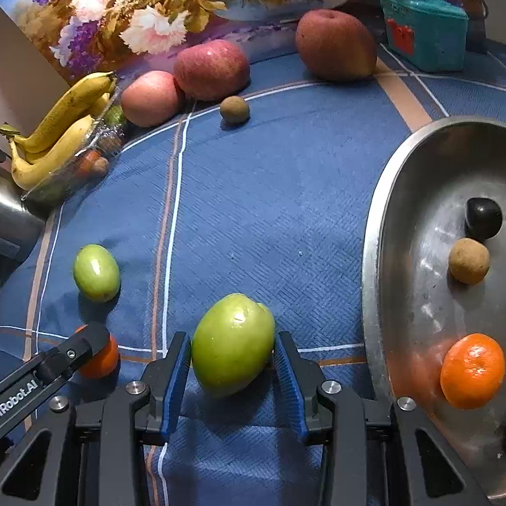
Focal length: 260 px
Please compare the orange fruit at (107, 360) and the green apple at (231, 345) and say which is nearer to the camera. The green apple
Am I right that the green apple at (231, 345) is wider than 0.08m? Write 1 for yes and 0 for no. 0
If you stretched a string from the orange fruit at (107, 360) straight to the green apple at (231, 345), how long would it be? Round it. 10cm
